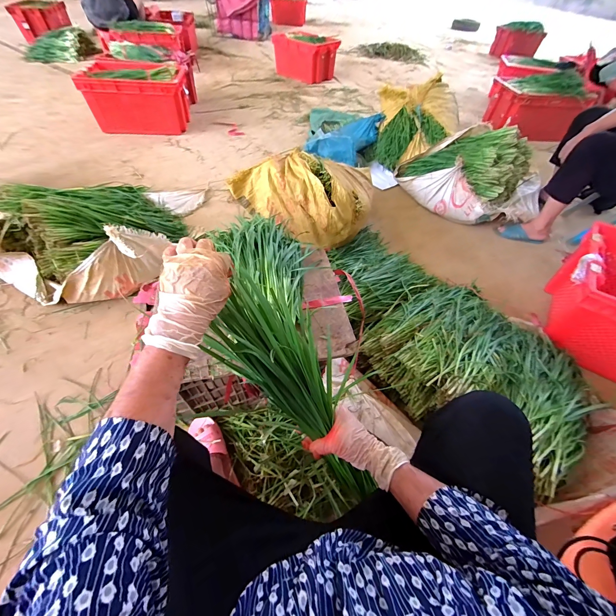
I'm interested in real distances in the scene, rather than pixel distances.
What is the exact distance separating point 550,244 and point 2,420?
2.291 m

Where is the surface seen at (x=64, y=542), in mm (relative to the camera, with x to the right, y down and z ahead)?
(-187, 181, 215)

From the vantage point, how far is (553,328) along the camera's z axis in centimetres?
105.3

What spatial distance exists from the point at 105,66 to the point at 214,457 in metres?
2.584

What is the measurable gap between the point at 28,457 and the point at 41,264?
65.6 cm

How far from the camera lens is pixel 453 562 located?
34.3cm

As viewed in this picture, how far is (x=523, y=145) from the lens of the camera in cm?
140.3

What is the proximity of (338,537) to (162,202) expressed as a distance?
161.0 cm

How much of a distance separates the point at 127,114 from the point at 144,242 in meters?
1.520

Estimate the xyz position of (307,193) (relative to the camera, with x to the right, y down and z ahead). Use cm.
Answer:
(-0.2, -45.6, 111.9)

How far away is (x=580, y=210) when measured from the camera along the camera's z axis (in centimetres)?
148.1

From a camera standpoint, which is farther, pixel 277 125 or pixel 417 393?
pixel 277 125

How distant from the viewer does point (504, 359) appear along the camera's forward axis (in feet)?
2.465

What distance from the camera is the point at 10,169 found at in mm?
1592

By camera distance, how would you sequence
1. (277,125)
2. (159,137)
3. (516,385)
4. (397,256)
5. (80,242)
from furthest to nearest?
(277,125), (159,137), (397,256), (80,242), (516,385)

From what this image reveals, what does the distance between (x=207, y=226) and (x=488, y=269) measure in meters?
1.432

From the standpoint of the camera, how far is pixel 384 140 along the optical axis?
1.854 meters

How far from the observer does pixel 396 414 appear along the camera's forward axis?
793mm

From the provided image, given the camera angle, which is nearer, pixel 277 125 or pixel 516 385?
pixel 516 385

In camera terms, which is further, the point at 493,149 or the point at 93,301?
the point at 493,149

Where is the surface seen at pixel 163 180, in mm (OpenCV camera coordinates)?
(-835, -737, 1620)

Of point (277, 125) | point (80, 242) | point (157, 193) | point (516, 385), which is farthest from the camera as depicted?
point (277, 125)

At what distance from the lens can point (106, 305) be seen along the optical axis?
1.049m
